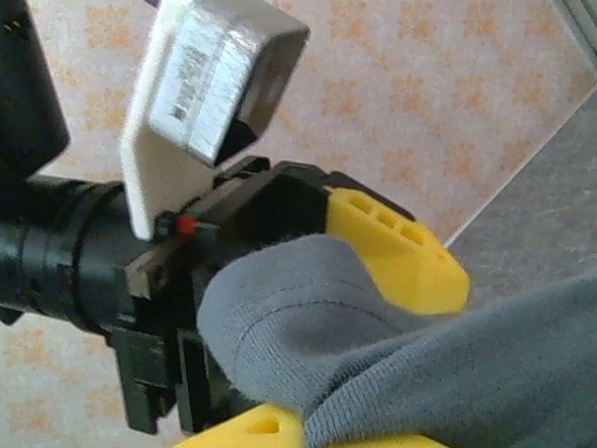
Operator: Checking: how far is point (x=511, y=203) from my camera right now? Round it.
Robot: 65 cm.
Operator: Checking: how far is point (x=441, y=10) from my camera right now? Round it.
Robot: 69 cm.
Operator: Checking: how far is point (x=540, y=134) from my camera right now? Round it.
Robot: 77 cm.
